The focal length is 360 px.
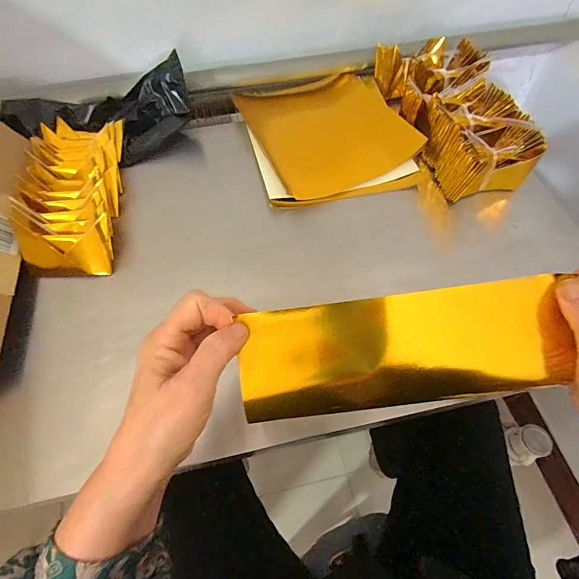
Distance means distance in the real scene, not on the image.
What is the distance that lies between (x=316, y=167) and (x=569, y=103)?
592 mm

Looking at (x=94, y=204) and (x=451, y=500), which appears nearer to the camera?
(x=94, y=204)

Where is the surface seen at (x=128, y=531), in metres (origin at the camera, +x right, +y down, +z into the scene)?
(-0.101, 0.151, 0.225)

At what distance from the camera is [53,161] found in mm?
496

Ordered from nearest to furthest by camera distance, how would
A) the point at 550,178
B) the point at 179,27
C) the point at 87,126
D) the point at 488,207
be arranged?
the point at 488,207
the point at 87,126
the point at 179,27
the point at 550,178

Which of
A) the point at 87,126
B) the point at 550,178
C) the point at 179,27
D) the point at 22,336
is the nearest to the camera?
the point at 22,336

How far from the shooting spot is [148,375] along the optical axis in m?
0.229

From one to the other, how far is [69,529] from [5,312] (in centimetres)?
27.5

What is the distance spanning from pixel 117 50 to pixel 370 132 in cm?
44.9

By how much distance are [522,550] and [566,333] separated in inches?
14.35

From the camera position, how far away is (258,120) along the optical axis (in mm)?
530

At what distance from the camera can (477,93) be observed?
19.49 inches

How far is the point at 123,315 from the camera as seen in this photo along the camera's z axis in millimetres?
420

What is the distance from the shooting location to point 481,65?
500 mm

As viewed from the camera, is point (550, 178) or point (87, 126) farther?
point (550, 178)

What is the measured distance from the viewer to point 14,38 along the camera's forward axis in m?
0.568

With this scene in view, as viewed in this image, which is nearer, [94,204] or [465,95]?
[94,204]

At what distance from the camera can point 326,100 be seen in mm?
579

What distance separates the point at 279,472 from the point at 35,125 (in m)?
0.954

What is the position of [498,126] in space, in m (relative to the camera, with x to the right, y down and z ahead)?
(0.274, -0.214, 0.473)

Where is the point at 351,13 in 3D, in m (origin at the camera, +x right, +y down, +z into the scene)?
(0.100, -0.441, 0.578)

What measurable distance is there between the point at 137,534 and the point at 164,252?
1.033ft

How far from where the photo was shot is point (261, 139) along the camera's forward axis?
19.98 inches
